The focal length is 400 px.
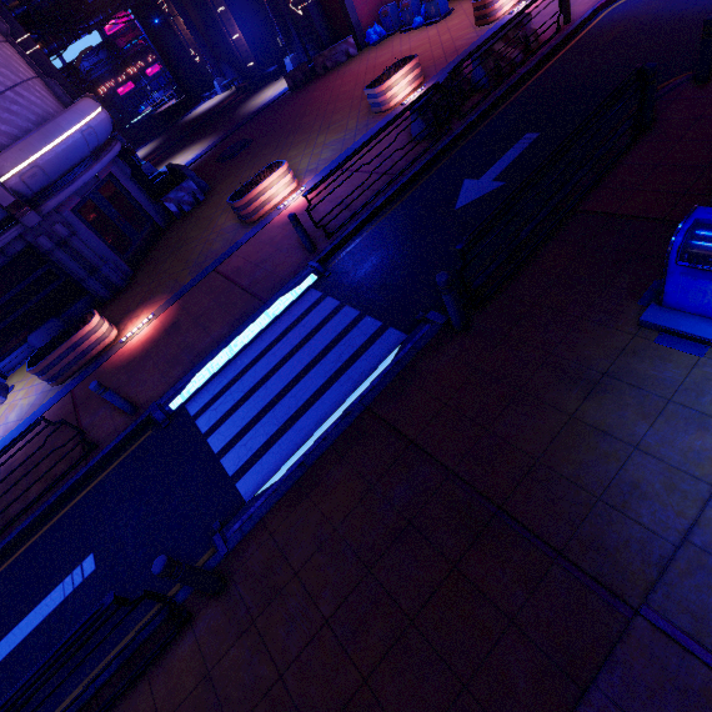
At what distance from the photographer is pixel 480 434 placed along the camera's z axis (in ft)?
16.6

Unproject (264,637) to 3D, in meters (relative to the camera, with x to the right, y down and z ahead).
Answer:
(-1.06, 3.26, 4.64)

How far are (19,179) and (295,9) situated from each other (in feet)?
64.0

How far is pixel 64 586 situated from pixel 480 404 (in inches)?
292

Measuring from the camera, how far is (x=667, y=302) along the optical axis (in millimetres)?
4867

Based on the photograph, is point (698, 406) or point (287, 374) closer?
point (698, 406)

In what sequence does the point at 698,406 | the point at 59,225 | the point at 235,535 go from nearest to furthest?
the point at 698,406, the point at 235,535, the point at 59,225

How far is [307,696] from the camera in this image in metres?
4.09

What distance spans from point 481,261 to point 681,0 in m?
10.4

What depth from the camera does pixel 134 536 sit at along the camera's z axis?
22.3ft

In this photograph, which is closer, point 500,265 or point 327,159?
point 500,265

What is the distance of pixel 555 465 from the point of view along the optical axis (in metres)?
4.45

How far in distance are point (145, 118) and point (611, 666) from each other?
220 ft

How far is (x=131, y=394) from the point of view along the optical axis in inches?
370

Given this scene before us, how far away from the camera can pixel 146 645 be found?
5.22 metres

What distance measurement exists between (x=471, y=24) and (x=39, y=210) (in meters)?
17.6

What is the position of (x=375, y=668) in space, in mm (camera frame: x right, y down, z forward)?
(196, 3122, 3989)

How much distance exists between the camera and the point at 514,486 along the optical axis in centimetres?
450

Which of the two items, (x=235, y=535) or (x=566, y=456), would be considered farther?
(x=235, y=535)

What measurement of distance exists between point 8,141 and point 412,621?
51.2ft

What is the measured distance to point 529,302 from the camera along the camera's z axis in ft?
19.9

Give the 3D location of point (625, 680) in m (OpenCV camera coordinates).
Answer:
(2.18, 2.62, 3.20)

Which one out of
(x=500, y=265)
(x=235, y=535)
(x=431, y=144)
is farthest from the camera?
(x=431, y=144)
